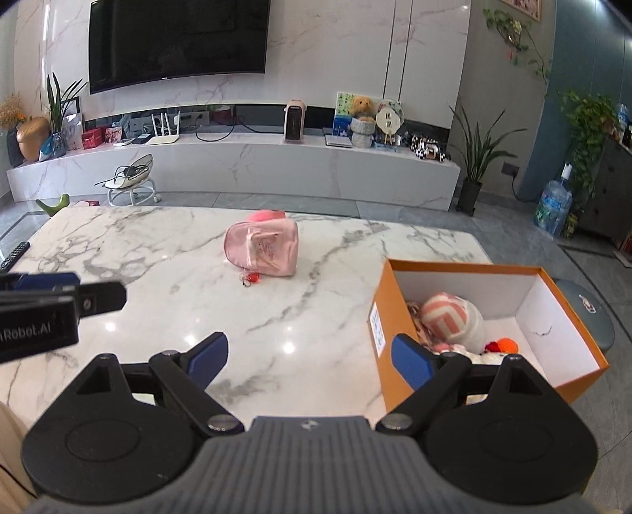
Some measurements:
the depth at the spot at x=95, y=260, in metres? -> I'd say 0.478 m.
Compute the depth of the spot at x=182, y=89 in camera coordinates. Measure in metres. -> 1.479 m, roughly.
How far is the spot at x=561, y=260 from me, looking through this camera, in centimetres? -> Roughly 147.4 cm.
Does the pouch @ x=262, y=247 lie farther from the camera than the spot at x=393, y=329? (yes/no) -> Yes.
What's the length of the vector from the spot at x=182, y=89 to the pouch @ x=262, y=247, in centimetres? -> Estimated: 164.0 cm.
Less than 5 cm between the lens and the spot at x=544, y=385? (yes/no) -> No.
